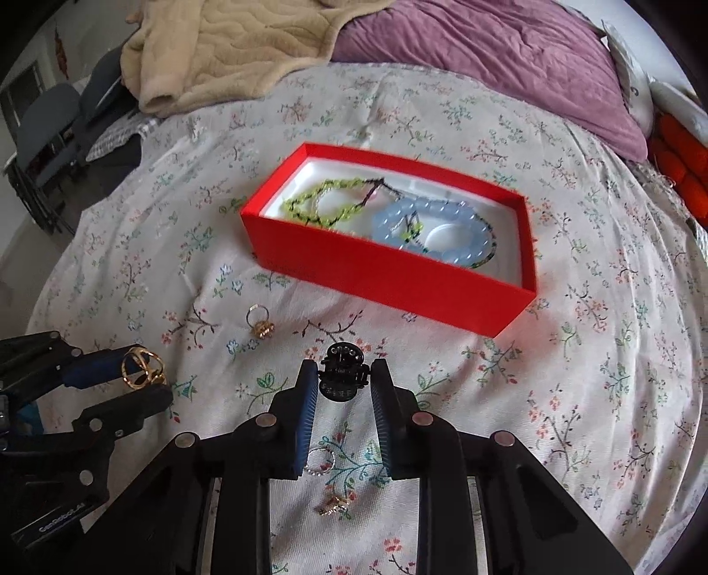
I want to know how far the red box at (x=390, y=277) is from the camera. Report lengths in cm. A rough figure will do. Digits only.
15
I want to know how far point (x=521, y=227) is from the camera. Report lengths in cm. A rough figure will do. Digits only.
16
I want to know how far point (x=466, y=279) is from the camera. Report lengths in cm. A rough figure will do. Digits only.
13
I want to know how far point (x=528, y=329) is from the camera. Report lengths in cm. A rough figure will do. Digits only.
16
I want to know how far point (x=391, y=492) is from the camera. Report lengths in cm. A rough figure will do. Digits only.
12
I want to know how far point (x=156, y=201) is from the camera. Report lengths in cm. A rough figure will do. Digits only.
28
